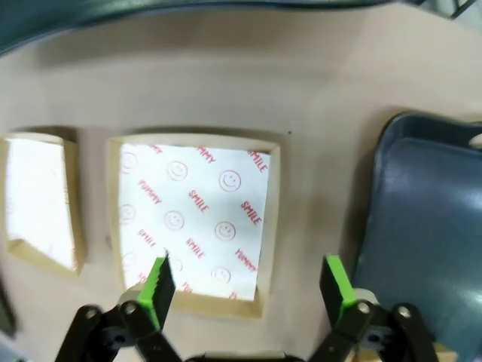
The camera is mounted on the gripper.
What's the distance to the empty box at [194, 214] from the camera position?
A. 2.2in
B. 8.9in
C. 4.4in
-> B
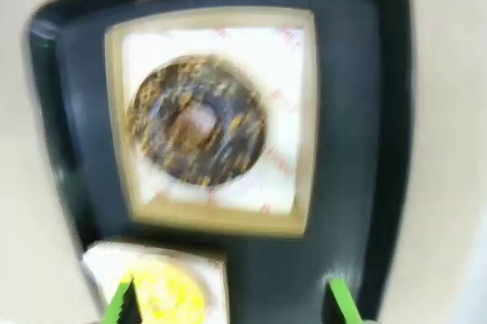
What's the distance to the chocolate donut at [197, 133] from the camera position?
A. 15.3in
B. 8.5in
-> B
